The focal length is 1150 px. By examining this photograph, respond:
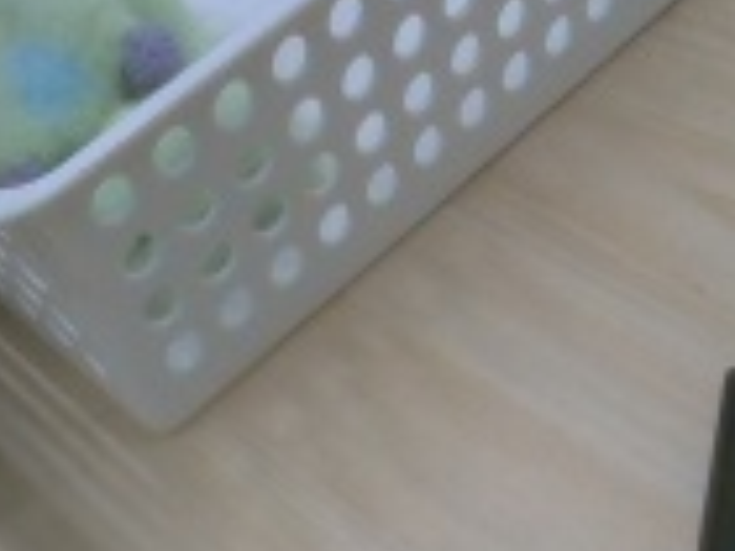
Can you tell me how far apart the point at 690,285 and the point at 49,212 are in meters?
0.138

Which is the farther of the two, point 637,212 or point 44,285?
point 637,212

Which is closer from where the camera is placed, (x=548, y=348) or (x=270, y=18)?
(x=270, y=18)

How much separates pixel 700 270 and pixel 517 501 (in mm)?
69

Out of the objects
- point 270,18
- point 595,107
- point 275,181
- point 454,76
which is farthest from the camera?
point 595,107

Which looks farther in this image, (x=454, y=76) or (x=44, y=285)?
(x=454, y=76)

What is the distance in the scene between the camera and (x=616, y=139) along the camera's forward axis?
290 mm

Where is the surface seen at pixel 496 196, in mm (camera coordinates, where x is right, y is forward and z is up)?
(30, 285, 19)

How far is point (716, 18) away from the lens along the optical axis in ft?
1.022

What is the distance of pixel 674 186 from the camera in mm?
276

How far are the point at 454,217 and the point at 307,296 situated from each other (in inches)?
1.73

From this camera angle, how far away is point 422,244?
0.915ft

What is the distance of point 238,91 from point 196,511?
0.090m

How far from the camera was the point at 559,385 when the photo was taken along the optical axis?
0.805 ft

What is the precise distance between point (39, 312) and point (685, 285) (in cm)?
14.2

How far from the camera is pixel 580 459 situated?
0.233m

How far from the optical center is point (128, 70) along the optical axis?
27.6 cm

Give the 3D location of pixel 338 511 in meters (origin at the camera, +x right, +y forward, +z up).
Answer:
(-0.006, 0.235, -0.049)

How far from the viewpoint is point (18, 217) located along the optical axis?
0.618 ft

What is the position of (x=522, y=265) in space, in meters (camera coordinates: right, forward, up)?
(0.034, 0.269, 0.002)

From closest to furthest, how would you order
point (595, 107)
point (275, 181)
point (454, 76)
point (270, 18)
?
point (270, 18) < point (275, 181) < point (454, 76) < point (595, 107)

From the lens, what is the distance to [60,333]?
9.92 inches
